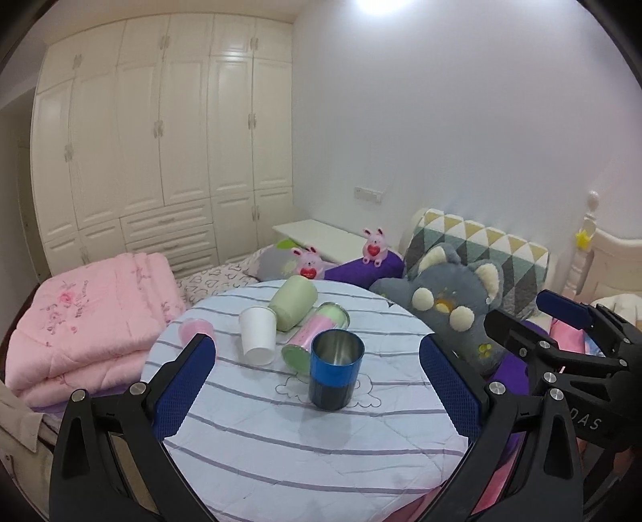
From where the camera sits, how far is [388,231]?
1.500 metres

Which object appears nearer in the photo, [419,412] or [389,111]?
[419,412]

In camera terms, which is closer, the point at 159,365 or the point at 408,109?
the point at 159,365

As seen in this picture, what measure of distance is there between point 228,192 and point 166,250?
70.6cm

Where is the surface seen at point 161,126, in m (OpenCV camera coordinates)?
(-1.172, -1.048, 1.394)

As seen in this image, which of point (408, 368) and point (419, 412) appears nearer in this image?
point (419, 412)

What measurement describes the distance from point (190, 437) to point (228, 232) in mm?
1970

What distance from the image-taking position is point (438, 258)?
3.005ft

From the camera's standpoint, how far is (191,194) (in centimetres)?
175.0

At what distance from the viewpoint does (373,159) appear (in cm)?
144.1

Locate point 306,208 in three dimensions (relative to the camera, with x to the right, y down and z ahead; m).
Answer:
(-0.085, -0.503, 2.182)

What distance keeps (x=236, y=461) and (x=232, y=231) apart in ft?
6.646

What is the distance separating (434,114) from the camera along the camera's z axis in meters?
1.011

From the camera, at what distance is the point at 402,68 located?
1.034m

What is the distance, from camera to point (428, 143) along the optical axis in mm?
1102

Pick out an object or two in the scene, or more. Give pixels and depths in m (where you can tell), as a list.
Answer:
- patterned cushion (489, 245): 0.844 m
- folded pink quilt (88, 321)
- pink cup (195, 330)
- round striped table (304, 450): 0.247 m
- grey plush toy (454, 300): 0.805 m
- pale green cup (293, 304): 0.467 m

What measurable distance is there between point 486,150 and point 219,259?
2105 mm

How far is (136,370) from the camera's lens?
0.624 m
